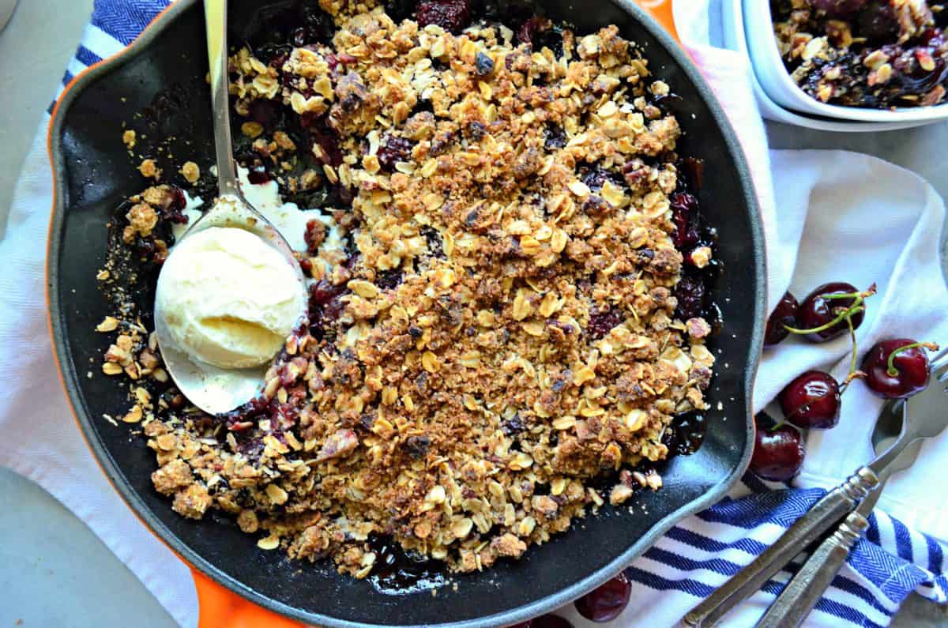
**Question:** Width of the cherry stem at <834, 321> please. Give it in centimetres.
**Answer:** 0.2 centimetres

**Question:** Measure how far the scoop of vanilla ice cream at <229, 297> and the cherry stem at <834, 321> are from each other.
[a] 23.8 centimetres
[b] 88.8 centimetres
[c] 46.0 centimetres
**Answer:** a

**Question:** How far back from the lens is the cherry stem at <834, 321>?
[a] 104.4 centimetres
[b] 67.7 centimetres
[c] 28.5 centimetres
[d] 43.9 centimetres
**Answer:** d

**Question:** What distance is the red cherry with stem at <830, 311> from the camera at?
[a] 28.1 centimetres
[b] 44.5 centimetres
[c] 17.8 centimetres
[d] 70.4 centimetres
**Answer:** b

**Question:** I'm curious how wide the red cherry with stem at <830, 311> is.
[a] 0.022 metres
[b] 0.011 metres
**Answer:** a

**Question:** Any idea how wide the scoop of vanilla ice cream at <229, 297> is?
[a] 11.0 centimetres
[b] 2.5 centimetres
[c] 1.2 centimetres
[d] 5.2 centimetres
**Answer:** d

